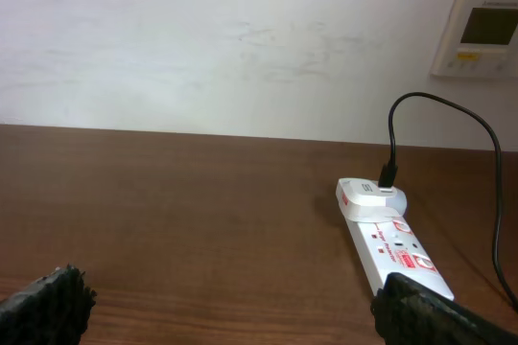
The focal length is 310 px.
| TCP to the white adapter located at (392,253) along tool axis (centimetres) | 17.9 |
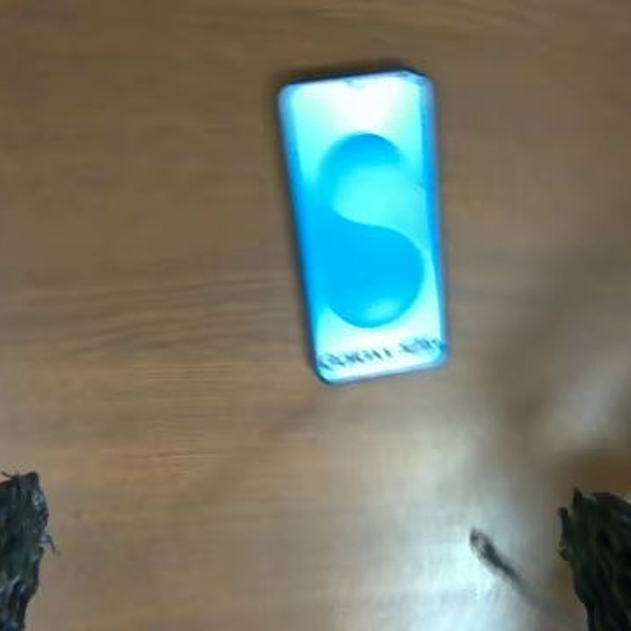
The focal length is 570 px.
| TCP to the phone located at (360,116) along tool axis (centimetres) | 23.1 |
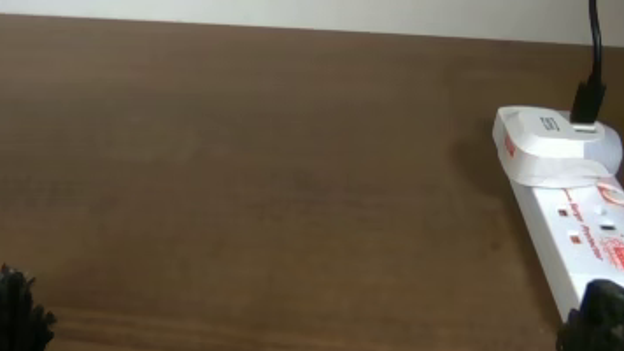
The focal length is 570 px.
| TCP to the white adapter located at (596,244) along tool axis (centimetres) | 17.9 |
